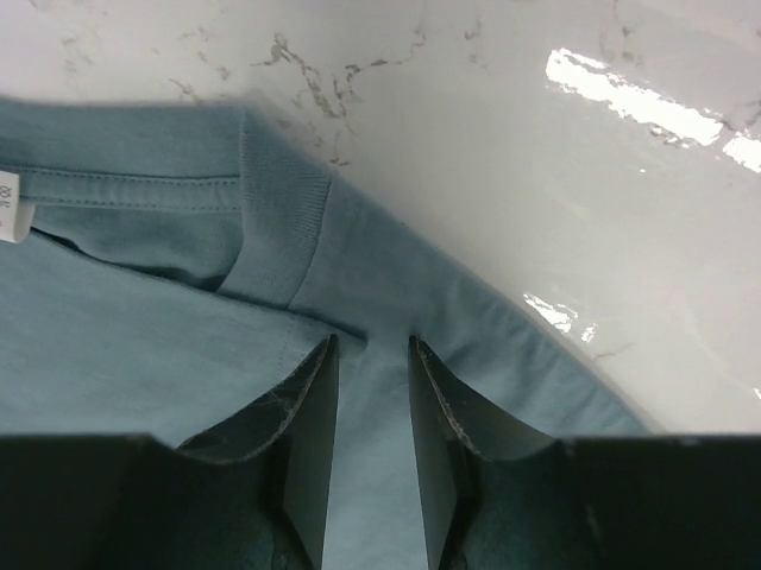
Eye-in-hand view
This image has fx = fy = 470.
[request] Say the cloth @ x=194, y=254 slides left. Does it end up farther from the gripper?
A. No
B. Yes
[reply] B
[request] Compared with the white label, is the cloth @ x=194, y=254 on the right or the left in the picture?
A. left
B. right
[reply] B
